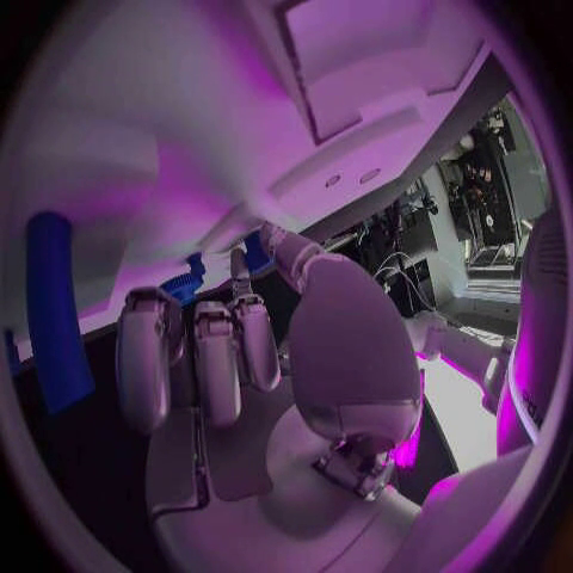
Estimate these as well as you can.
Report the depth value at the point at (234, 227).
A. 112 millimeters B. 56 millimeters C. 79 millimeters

A. 112 millimeters

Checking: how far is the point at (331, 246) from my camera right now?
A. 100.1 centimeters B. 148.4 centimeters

B. 148.4 centimeters

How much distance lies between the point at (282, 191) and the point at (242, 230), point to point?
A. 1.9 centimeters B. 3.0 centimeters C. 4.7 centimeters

C. 4.7 centimeters

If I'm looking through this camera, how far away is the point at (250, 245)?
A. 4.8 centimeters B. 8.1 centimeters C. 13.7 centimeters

C. 13.7 centimeters

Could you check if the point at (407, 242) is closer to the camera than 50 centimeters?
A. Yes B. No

B. No

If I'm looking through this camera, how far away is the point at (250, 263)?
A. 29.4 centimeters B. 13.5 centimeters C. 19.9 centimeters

B. 13.5 centimeters

